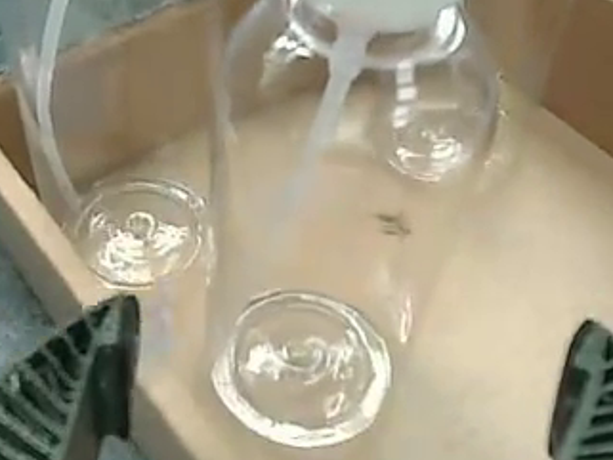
Q1. Estimate the camera's range to the point at 390,388.
Options: 0.190 m | 0.111 m
A1. 0.190 m

Q2. Estimate the camera's range to the point at 373,382.
Options: 0.173 m | 0.301 m
A2. 0.173 m

Q3. Estimate the camera's range to the point at 83,62.
Options: 0.315 m | 0.151 m
A3. 0.151 m

Q4. Estimate the camera's range to the point at 432,23.
Options: 0.029 m | 0.015 m | 0.112 m | 0.057 m
A4. 0.112 m

Q5. Estimate the camera's range to the point at 184,27.
Options: 0.151 m | 0.085 m | 0.269 m | 0.048 m
A5. 0.151 m

